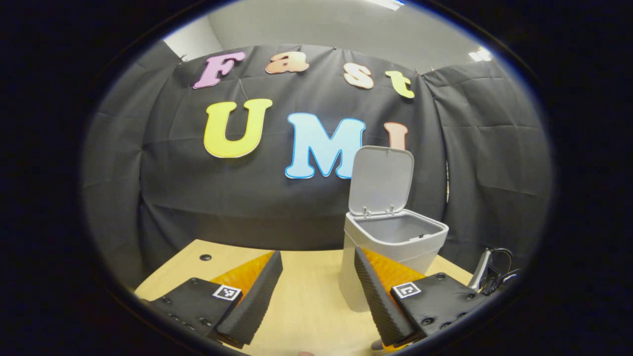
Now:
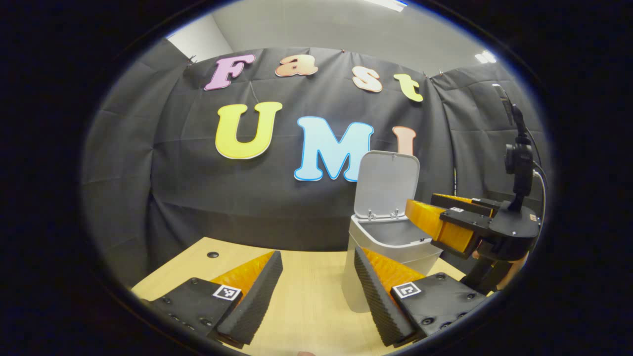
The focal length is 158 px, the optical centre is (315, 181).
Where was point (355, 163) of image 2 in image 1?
[348, 160]
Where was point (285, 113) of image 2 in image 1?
[275, 110]
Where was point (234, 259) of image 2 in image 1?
[228, 261]
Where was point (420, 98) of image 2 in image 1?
[412, 94]
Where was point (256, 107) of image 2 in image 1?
[245, 104]
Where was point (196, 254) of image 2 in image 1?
[188, 257]
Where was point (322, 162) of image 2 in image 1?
[314, 159]
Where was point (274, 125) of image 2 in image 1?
[264, 123]
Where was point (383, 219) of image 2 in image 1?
[378, 216]
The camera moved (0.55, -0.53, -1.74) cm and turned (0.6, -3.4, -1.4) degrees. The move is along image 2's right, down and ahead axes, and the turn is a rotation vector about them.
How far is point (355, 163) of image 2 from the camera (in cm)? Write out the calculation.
In image 1: (348, 160)
Lens distortion: small
With the camera's turn undone = (348, 160) rotated by (-0.6, 3.4, 1.4) degrees = (358, 162)
Parallax in x = 358 - 355 = 3 px, too small to triangulate
Estimated depth ≈ 76.1 cm
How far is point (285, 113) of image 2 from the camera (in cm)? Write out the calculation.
In image 1: (275, 110)
Lens distortion: too large to triangulate
Estimated depth ≈ 73.4 cm
